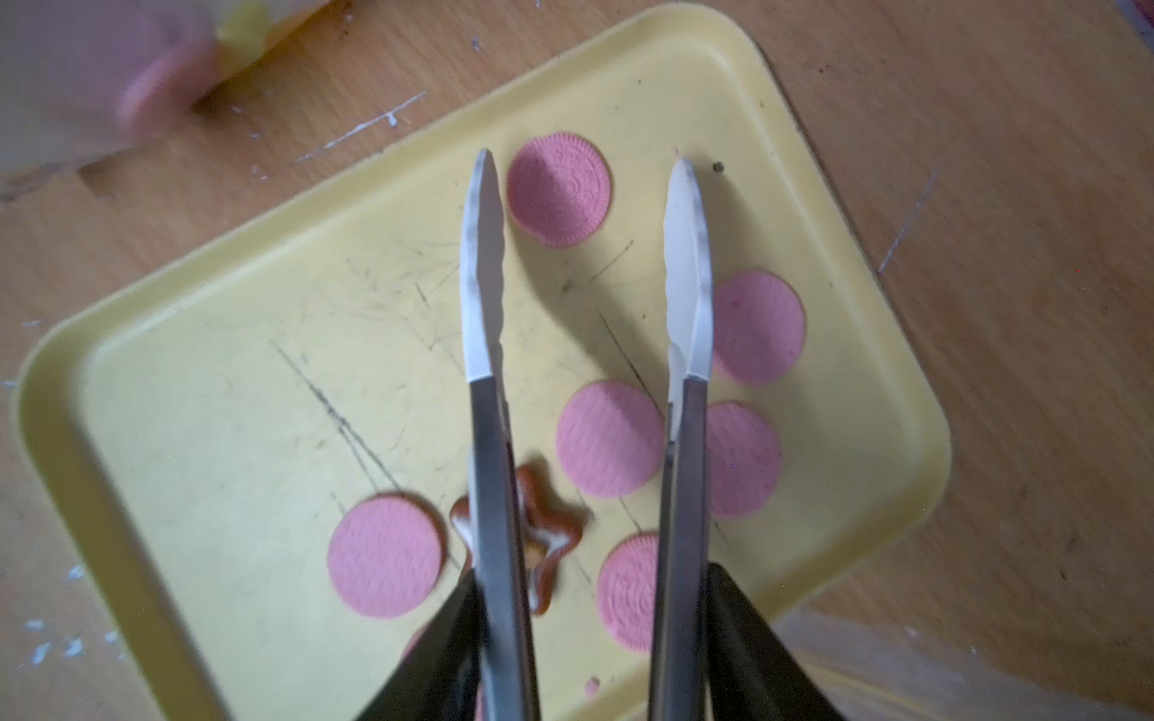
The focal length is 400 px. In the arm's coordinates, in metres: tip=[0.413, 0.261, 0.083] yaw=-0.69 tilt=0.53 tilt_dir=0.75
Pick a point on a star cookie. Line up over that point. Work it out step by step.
Star cookie: at (548, 536)
Going straight down, the gripper lands at: (573, 503)
Offset right in the picture ≈ -0.009 m
Offset up in the picture ≈ -0.008 m
Picture right, in the arm's axes = (cos(yaw), sin(yaw)) = (cos(-0.69), sin(-0.69)) = (0.771, -0.637)
Picture up, in the arm's axes = (-sin(yaw), cos(yaw)) = (0.637, 0.771)
Move = offset right × picture right + offset up × picture up = -0.009 × (0.771, -0.637) + (-0.008) × (0.637, 0.771) = (-0.012, 0.000) m
Target = tip + move = (0.413, 0.261) + (-0.012, 0.000) = (0.401, 0.261) m
Distance to move = √((-0.012)² + 0.000²) = 0.012 m
Lined up before the move (within 0.02 m)? 0.012 < 0.02, so yes
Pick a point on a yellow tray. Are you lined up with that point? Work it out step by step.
Yellow tray: at (187, 374)
Going straight down, the gripper lands at: (573, 503)
Offset right in the picture ≈ -0.150 m
Offset up in the picture ≈ 0.047 m
Picture right, in the arm's axes = (cos(yaw), sin(yaw)) = (cos(-0.69), sin(-0.69)) = (0.771, -0.637)
Picture up, in the arm's axes = (-sin(yaw), cos(yaw)) = (0.637, 0.771)
Move = offset right × picture right + offset up × picture up = -0.150 × (0.771, -0.637) + 0.047 × (0.637, 0.771) = (-0.086, 0.132) m
Target = tip + move = (0.413, 0.261) + (-0.086, 0.132) = (0.327, 0.393) m
Distance to move = √((-0.086)² + 0.132²) = 0.158 m
Lined up (within 0.02 m)? 0.158 ≥ 0.02, so no
